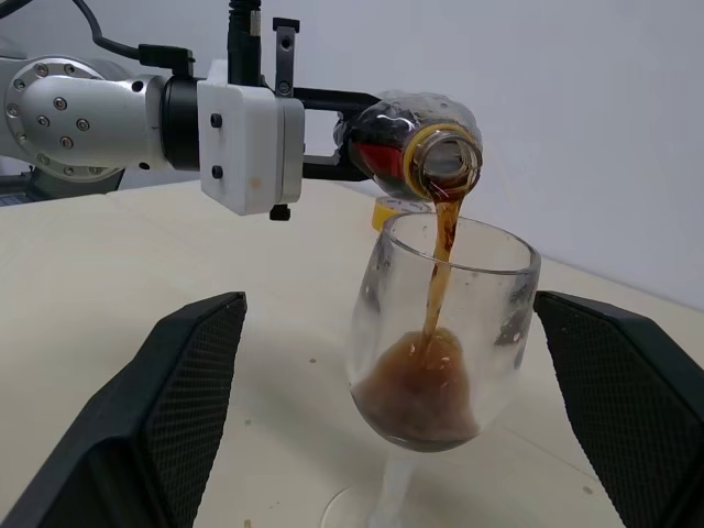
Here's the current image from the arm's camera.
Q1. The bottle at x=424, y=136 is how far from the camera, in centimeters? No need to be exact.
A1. 16

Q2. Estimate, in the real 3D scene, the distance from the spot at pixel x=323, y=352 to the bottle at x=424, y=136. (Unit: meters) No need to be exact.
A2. 0.24

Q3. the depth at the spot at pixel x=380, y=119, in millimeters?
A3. 185

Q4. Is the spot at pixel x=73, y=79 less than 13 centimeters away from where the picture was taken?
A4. no

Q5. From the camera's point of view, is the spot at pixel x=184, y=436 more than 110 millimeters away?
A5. no

